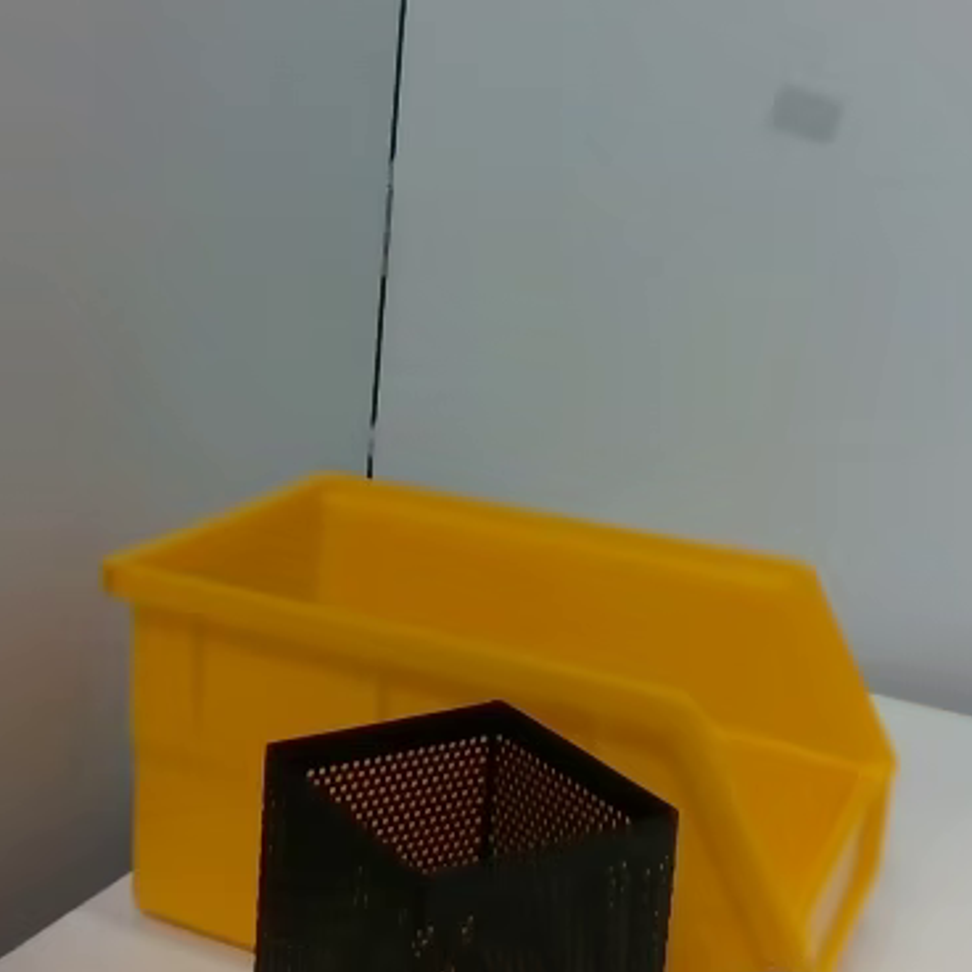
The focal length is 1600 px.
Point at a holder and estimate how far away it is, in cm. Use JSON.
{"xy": [460, 891], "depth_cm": 33.3}
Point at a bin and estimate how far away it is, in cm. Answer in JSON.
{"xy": [526, 614], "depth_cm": 55.6}
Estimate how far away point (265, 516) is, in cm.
54.7
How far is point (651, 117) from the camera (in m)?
0.76
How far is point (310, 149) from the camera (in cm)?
71.9
